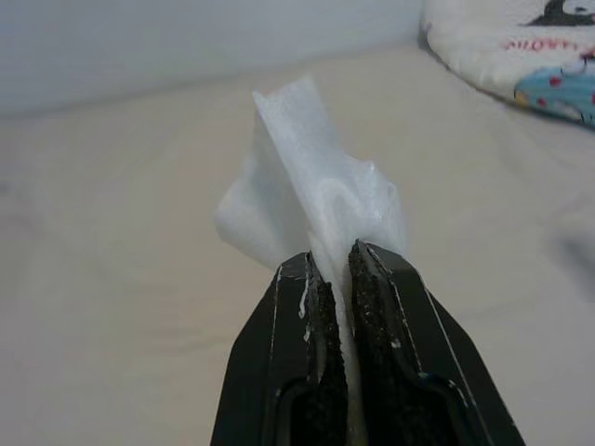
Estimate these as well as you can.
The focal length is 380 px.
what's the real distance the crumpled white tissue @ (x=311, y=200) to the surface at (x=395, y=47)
About 83.7 centimeters

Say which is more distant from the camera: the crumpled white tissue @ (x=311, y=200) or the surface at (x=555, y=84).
The surface at (x=555, y=84)

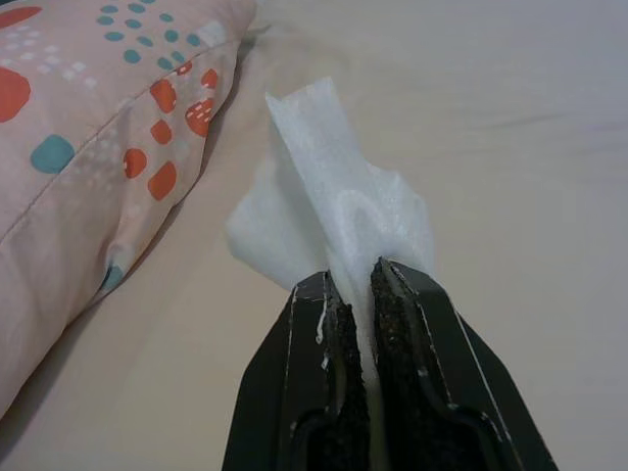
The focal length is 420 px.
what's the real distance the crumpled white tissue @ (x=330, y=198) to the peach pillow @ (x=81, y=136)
About 28.4 centimeters

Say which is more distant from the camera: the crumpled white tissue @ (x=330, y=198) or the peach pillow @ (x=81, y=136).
The peach pillow

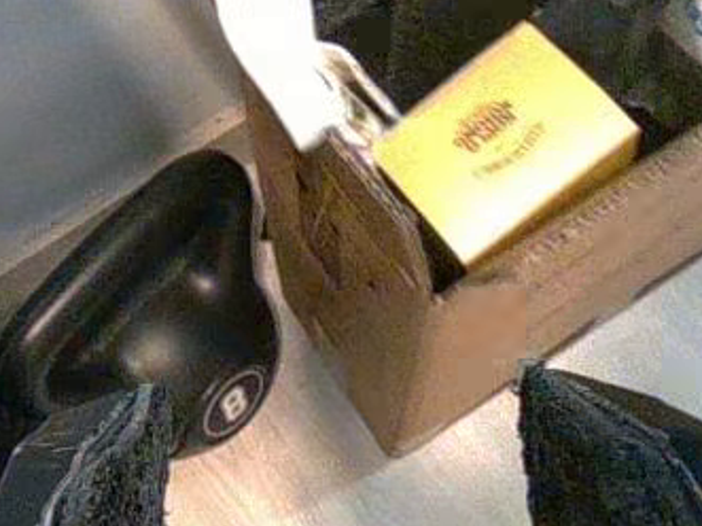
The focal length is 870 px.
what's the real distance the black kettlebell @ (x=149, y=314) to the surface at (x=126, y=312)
About 1.6 centimeters

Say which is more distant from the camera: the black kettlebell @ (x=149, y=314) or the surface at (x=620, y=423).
The black kettlebell @ (x=149, y=314)

